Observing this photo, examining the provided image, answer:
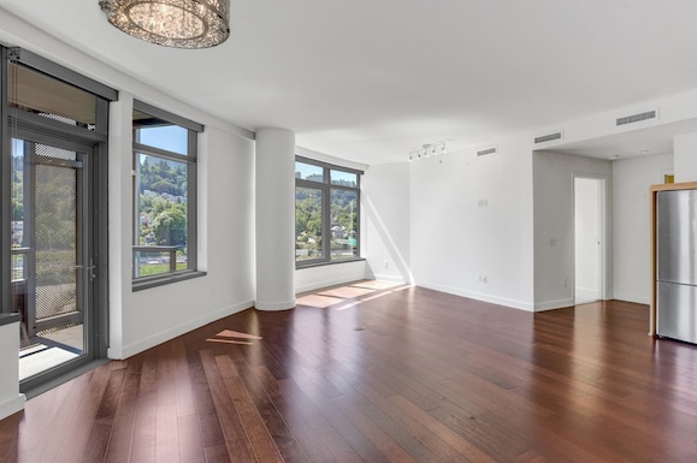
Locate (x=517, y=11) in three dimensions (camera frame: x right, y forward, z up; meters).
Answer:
(1.14, 2.66, 1.49)

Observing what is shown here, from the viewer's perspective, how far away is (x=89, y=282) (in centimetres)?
401

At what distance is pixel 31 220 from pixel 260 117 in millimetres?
2959

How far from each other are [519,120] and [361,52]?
120 inches

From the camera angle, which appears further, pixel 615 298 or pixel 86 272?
pixel 615 298

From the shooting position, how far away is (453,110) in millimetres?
4911

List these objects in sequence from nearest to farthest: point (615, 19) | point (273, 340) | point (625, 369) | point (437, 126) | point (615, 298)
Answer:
point (615, 19) → point (625, 369) → point (273, 340) → point (437, 126) → point (615, 298)

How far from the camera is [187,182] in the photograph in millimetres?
5417

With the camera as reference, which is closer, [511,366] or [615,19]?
[615,19]

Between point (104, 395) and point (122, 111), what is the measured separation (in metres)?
2.65

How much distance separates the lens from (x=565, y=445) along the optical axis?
7.91 ft

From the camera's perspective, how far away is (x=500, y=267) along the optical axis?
6.62 meters

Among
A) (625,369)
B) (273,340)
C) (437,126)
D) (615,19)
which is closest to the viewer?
(615,19)

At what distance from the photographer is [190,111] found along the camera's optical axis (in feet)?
16.5

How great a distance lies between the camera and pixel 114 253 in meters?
4.11

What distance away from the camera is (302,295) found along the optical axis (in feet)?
25.1

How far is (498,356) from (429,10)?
3.24 m

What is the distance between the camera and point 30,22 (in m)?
3.01

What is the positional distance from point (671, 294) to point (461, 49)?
382 cm

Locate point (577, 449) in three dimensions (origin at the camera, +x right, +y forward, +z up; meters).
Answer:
(1.37, 2.37, -1.30)

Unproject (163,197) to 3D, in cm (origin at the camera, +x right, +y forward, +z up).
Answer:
(-227, 504, 42)

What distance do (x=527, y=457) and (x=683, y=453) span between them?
0.92 metres

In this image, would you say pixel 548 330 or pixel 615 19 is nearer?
pixel 615 19
